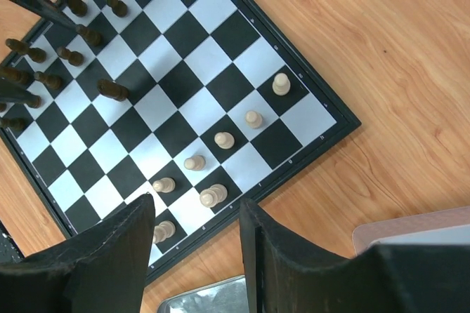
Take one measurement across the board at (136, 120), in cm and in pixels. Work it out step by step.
True size ≈ 31.2 cm
Endpoints: (39, 193), (270, 21)
Size in pixels = √((270 - 39)² + (193 - 21)²) = 288 px
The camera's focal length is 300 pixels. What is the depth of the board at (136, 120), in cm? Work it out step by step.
Distance from the camera = focal length · true size / size in pixels = 300 · 31.2 / 288 = 32.5 cm
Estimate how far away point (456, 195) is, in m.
0.265
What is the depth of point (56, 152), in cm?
34.4
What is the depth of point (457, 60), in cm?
26.3
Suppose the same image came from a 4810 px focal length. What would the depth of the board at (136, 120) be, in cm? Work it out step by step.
Distance from the camera = focal length · true size / size in pixels = 4810 · 31.2 / 288 = 521.1 cm
